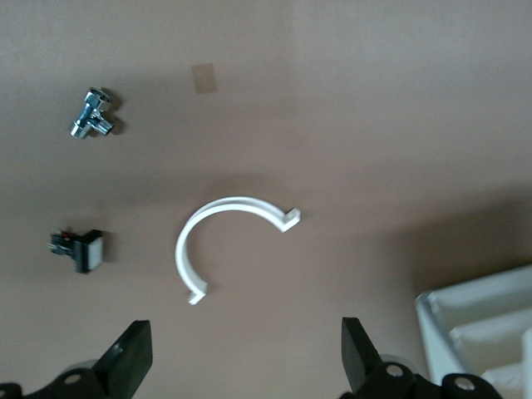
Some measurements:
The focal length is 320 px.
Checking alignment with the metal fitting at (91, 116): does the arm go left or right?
Left
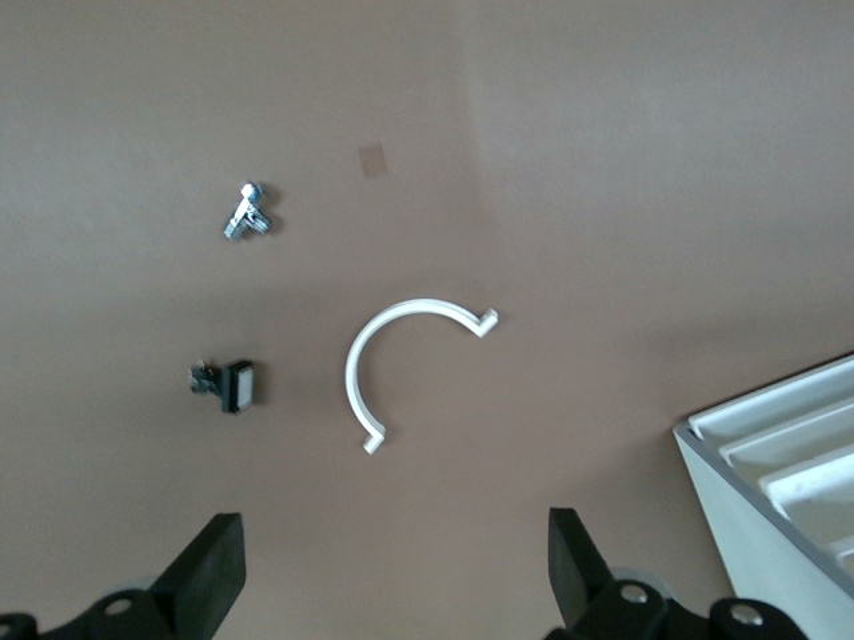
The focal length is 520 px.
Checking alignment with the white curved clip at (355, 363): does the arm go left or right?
Left
